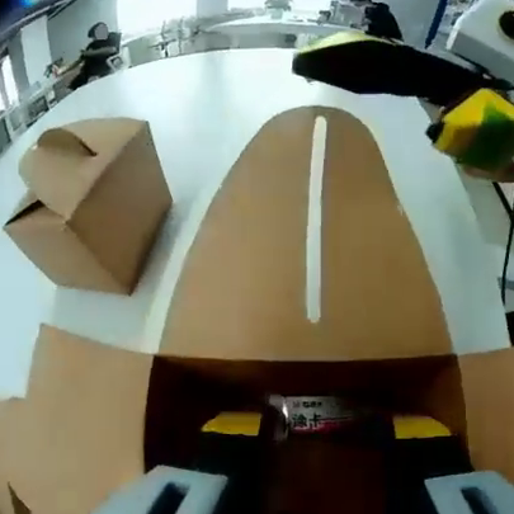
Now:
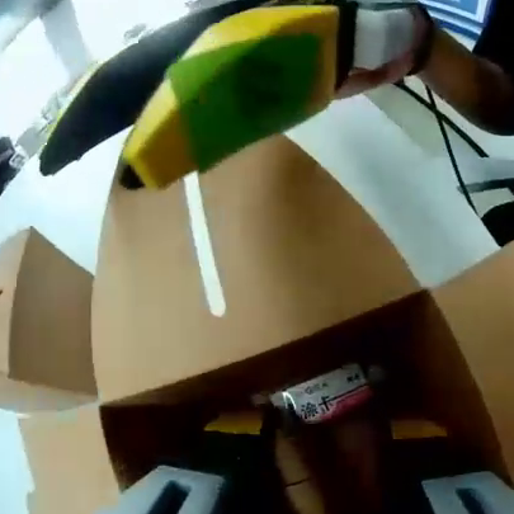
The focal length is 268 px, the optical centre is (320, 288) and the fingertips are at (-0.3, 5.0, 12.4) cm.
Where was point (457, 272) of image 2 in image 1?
[478, 350]
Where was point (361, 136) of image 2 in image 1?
[455, 208]
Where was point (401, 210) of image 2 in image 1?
[459, 278]
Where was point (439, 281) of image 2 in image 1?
[465, 351]
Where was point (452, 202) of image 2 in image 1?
[489, 289]
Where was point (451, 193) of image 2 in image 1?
[491, 281]
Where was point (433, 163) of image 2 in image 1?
[485, 247]
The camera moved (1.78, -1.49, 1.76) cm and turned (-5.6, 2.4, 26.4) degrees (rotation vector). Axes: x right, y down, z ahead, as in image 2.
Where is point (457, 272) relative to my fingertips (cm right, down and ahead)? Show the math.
Match in image 1: (478, 350)
Lens distortion: large, but it has little effect on this depth
Corrected for the turn = (478, 350) rotated by (5.6, -2.4, -26.4) degrees = (468, 251)
Parallax in y = 251 - 272 = -21 px
Pixels from centre = 251 - 288 = -37 px
Depth = (focal length * move down - pixels from centre * move ahead) / parallax = (268 * (-1.49) - (-37) * 1.76) / (-21) = (-399.32 - (-65.12)) / (-21) = -334.2 / (-21) = 15.9 cm
Right of the camera: about 8.9 cm
Down from the camera: about -1.1 cm
Offset = (right, down, depth) - fingertips = (8.9, -1.1, 15.9) - (-0.3, 5.0, 12.4) = (9.2, -6.1, 3.5) cm
Between the fingers? no
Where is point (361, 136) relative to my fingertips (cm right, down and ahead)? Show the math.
Match in image 1: (455, 208)
Lens distortion: too large to triangulate
Depth by eye: about 21.1 cm
Right of the camera: about 3.6 cm
Down from the camera: about -13.7 cm
Offset = (right, down, depth) - fingertips = (3.6, -13.7, 21.1) - (-0.3, 5.0, 12.4) = (3.9, -18.7, 8.7) cm
Between the fingers? no
